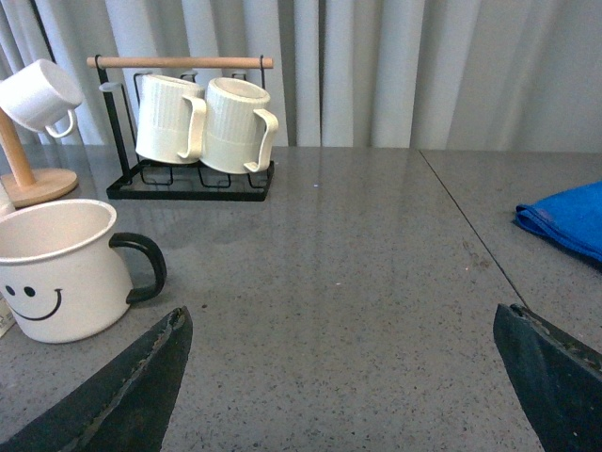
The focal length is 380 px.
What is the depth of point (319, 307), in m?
0.34
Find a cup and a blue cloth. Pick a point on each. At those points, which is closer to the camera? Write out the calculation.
Cup: pixel (61, 268), depth ≈ 26.4 cm
Blue cloth: pixel (564, 218), depth ≈ 43.6 cm
Compare the depths: 26.4 < 43.6
Closer to the camera: cup
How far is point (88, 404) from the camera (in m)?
0.07
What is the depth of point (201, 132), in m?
0.47
